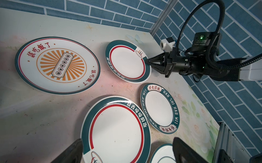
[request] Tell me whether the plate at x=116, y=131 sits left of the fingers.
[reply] Yes
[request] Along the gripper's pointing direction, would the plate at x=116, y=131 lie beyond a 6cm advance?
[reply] Yes
